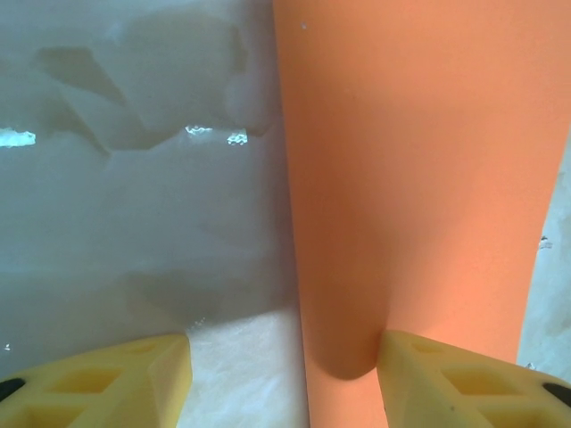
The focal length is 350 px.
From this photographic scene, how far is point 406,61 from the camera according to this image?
0.230 ft

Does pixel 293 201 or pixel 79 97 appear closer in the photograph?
pixel 79 97

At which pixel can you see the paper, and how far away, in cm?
(419,178), 8.1 cm

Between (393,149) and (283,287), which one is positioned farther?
(283,287)

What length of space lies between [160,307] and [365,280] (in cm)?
5.0

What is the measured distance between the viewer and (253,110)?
0.266ft

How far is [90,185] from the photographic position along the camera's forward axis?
71 mm

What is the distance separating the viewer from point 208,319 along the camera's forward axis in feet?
0.299

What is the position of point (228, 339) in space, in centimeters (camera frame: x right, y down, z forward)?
(-1.4, 3.3, 9.6)

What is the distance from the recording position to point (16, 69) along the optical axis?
0.061 meters

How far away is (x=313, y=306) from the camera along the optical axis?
0.300 ft

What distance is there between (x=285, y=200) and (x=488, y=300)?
75 millimetres

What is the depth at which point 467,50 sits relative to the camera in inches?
2.94

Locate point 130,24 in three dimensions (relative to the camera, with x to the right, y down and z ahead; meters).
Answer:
(-0.028, -0.037, 0.066)

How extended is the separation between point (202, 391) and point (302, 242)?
0.169ft

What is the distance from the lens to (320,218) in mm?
78

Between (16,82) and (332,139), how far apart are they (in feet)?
0.193
